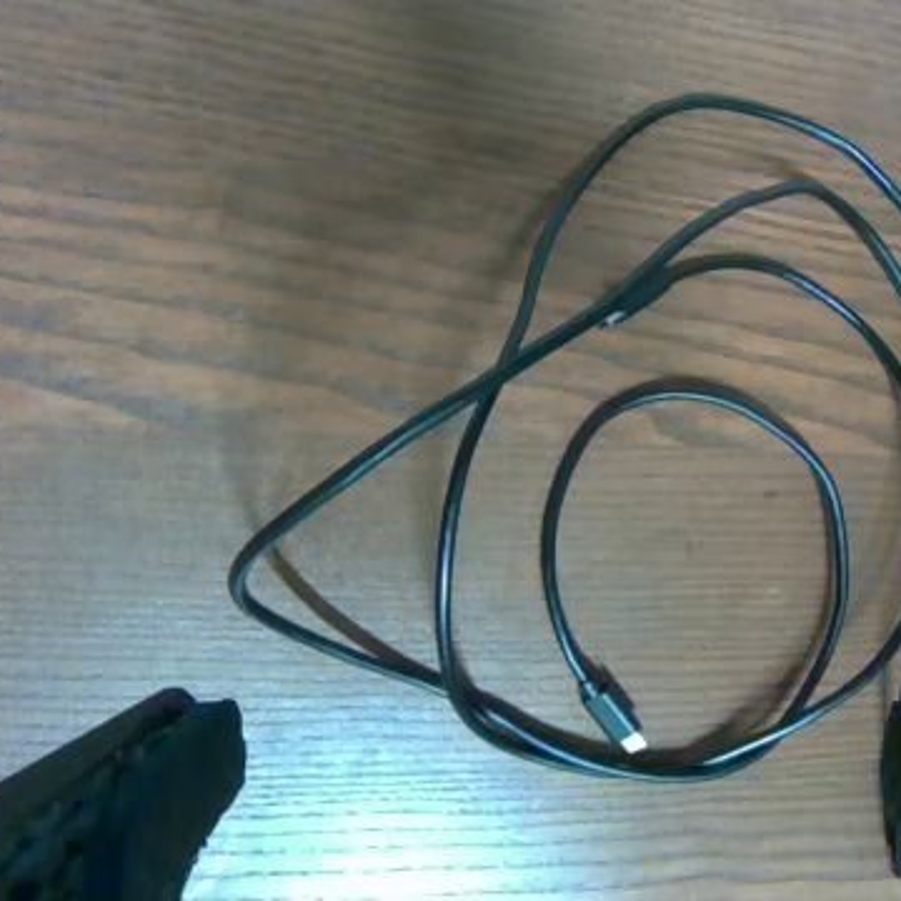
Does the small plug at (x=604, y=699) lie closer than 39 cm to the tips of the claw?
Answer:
yes
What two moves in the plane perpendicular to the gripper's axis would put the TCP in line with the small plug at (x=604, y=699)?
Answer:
right 1.2 cm, down 12.6 cm
